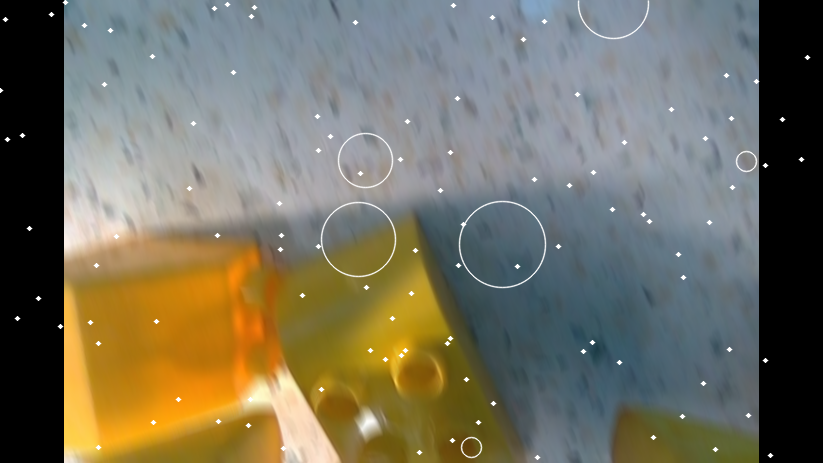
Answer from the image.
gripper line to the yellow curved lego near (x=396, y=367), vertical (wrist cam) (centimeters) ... up by 2
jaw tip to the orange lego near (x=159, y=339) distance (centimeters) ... 6
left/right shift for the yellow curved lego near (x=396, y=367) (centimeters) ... left by 1
